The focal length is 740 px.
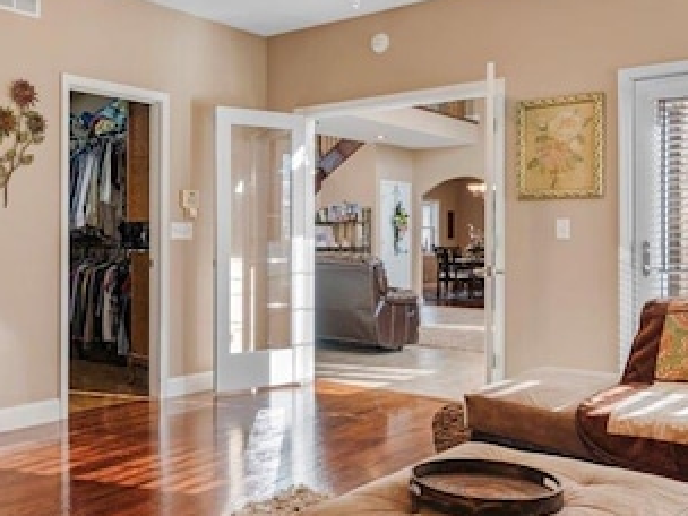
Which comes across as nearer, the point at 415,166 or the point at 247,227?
the point at 247,227

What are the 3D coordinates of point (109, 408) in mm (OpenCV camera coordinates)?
(-1626, 1043, 4958)

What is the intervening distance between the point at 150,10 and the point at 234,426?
301cm

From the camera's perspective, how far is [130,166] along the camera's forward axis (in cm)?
580

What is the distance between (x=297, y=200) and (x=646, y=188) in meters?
2.55

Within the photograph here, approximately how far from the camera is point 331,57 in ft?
19.4

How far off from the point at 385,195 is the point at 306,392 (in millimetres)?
7796

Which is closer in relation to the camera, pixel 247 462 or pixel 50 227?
pixel 247 462

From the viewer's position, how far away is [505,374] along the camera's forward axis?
507cm

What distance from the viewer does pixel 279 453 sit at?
399cm

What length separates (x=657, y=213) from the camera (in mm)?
4667

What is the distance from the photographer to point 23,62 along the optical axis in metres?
4.32

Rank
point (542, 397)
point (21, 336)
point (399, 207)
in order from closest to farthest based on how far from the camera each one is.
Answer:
point (542, 397)
point (21, 336)
point (399, 207)

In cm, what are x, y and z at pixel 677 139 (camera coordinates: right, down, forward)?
(189, -69, 461)

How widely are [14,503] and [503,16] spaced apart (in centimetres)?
416

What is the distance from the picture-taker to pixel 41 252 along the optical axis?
4.48 m

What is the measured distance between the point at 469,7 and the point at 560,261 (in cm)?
183

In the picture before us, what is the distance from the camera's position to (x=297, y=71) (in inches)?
241

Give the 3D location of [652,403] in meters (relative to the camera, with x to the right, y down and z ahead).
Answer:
(1.21, 0.58, 3.22)

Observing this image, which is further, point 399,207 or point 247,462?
point 399,207

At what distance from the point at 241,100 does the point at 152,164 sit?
3.59ft

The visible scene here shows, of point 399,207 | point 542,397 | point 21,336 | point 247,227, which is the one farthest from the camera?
point 399,207

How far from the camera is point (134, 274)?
19.6 ft
